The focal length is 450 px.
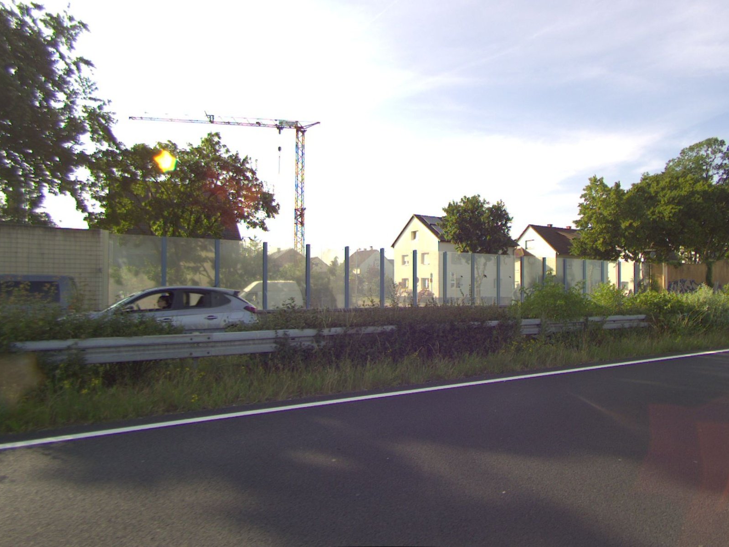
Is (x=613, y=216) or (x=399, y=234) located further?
(x=399, y=234)

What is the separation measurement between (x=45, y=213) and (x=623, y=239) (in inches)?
2455

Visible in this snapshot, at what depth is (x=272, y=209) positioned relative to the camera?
23.1m

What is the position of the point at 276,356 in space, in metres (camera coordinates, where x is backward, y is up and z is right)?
(-6.71, -1.18, -1.29)

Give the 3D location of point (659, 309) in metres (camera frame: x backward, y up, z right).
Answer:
(-11.24, -0.90, 7.69)

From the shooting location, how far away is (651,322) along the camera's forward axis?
11.0m

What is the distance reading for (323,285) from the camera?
35598 millimetres

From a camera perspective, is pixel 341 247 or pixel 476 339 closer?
pixel 476 339

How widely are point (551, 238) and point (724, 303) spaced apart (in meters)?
50.1

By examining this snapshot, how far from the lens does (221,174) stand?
65.9ft

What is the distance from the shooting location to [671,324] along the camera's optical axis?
10.9 meters

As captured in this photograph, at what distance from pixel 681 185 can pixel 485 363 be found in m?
40.7

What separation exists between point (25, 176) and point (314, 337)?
61.6 ft

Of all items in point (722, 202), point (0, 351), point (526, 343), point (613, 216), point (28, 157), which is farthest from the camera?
point (722, 202)

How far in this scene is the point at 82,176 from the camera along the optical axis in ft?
66.8

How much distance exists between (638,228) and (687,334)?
2633 centimetres

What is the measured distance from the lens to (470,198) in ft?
97.8

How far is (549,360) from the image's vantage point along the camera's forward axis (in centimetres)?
814

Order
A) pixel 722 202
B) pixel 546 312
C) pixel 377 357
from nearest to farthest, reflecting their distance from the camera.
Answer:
1. pixel 377 357
2. pixel 546 312
3. pixel 722 202

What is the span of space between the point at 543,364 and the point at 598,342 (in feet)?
8.51

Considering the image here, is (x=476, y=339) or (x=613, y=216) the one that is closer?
(x=476, y=339)

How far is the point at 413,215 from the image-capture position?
52.5m

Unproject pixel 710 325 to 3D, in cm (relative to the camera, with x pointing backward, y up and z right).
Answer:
(-1173, -136, 947)
